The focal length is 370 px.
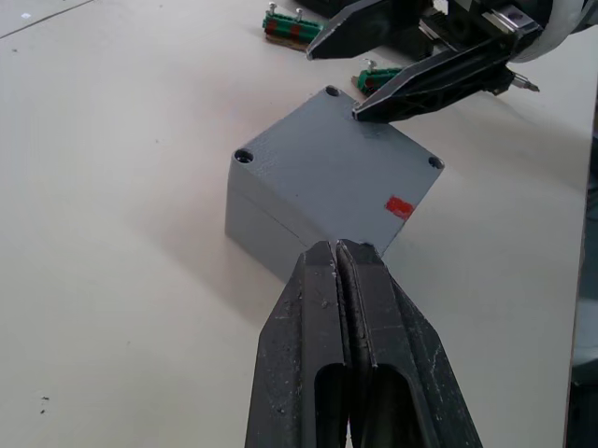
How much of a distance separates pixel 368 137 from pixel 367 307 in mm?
118

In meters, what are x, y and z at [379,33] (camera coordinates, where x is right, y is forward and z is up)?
(0.043, 0.196, 0.102)

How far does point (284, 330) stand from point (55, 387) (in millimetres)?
121

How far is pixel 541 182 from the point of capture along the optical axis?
0.902 ft

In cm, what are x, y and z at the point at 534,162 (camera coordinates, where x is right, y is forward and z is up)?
(18.5, 28.6, 4.7)

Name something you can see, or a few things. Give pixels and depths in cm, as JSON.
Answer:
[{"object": "lid", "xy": [341, 178], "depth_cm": 15.3}]

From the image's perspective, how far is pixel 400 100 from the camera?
169 millimetres

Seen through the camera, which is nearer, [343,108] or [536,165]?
[343,108]

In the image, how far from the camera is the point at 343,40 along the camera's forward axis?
19.1cm

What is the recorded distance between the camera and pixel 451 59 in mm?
164

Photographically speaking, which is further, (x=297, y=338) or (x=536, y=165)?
(x=536, y=165)

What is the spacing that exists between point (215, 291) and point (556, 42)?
0.678 ft

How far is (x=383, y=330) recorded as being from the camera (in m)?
0.063

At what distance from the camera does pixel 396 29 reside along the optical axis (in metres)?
0.197

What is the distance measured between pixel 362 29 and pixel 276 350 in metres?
0.181

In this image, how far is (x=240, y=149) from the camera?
0.148 m

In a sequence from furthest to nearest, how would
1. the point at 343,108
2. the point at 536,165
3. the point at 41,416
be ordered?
the point at 536,165, the point at 343,108, the point at 41,416

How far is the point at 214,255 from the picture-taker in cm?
18.0
